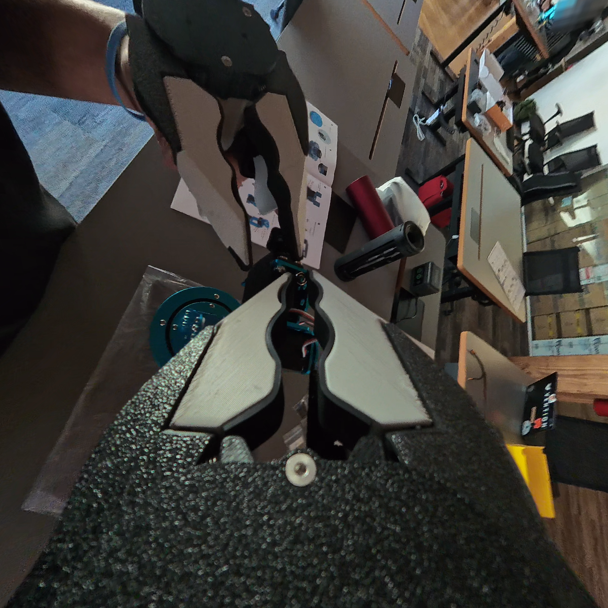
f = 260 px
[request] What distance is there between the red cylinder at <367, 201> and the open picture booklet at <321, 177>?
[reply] Just about 11.7 centimetres.
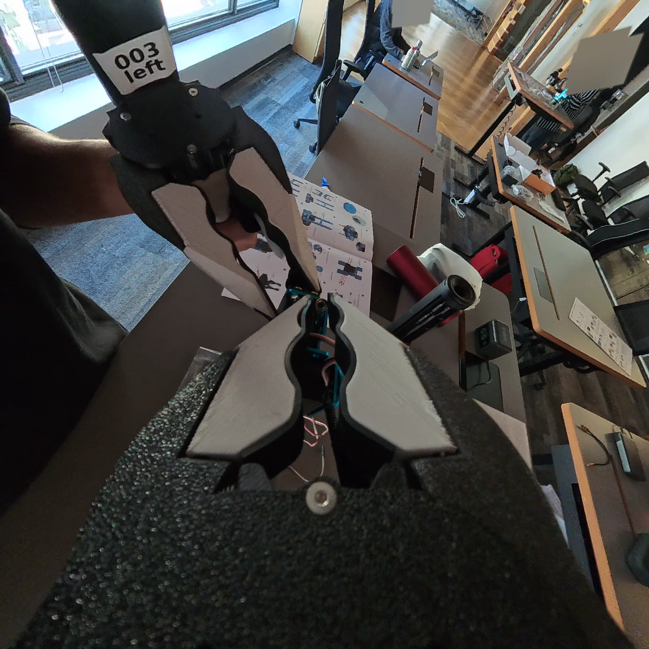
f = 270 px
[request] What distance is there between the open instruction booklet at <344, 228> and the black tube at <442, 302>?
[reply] Just about 33.2 centimetres.
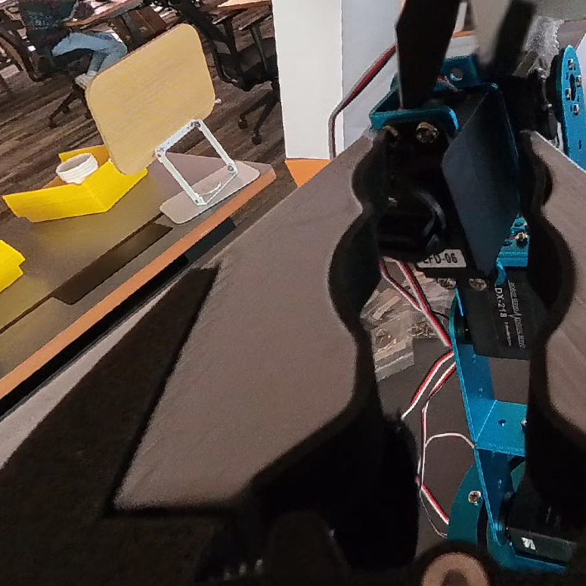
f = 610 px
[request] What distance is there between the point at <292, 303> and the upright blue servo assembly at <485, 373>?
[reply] Just about 18.2 centimetres.
